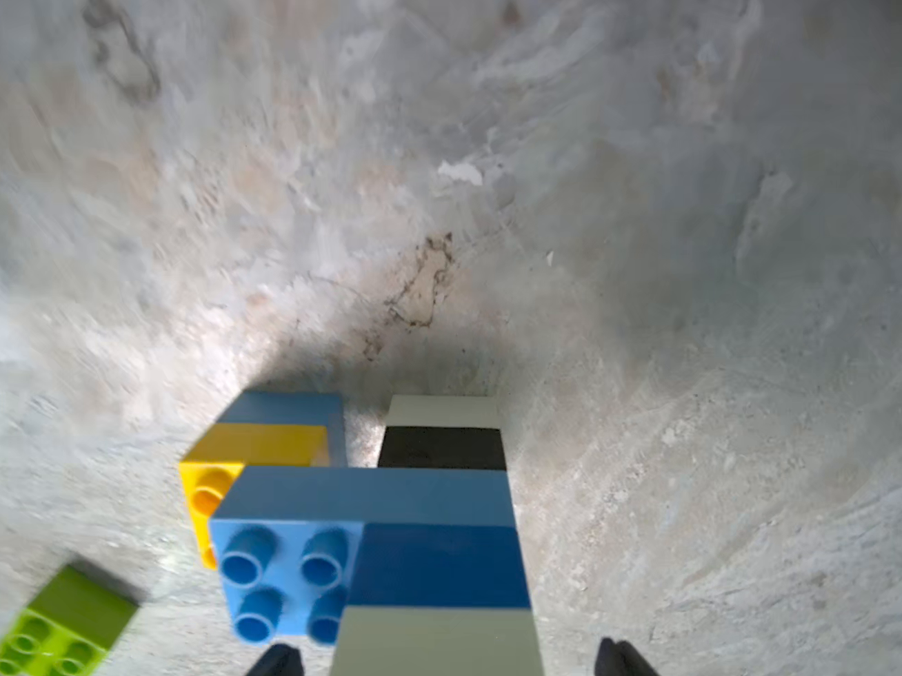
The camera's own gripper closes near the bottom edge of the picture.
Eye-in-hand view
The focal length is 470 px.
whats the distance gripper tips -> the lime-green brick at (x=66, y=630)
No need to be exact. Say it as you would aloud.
one hundred fifty-four millimetres
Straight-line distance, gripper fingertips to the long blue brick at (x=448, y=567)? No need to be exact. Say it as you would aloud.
twenty-three millimetres
